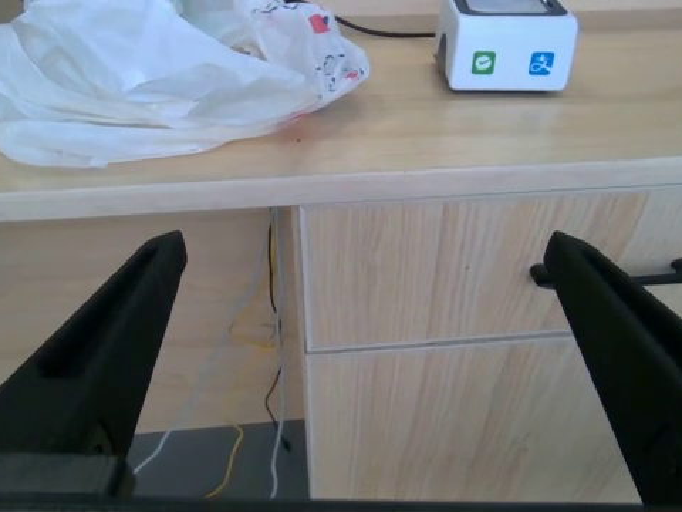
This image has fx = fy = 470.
sensor-to-pixel <347, 242> distance: 32.2 cm
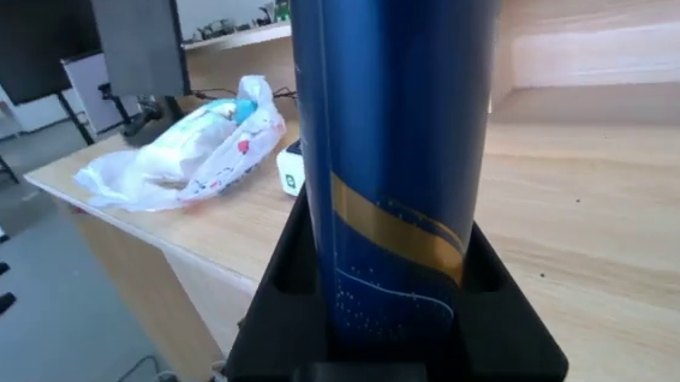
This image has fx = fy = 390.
sensor-to-tube at <397, 155> distance: 5.6 cm
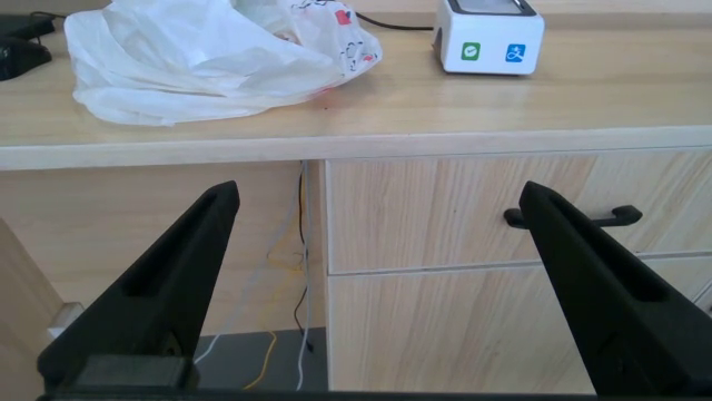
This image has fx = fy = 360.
sensor-to-crumpled shopping bag at <211, 61> distance: 23.8 cm
